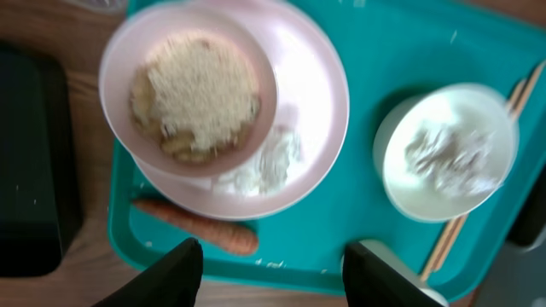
Robot, how far are your fingertips from the wider pale plate at (296, 45)?
a) 6.9 inches b) 10.6 inches
a

Gripper needs to face the bowl at (171, 18). What's the shift across and up/down?
a) 2.7 inches left / 2.9 inches up b) 2.7 inches right / 2.9 inches down c) 2.7 inches left / 2.9 inches down d) 2.7 inches right / 2.9 inches up
a

If we only count the gripper's forward direction, how far is the bowl at (171, 18) from the fingertips?
a) 10.7 inches b) 5.5 inches
b

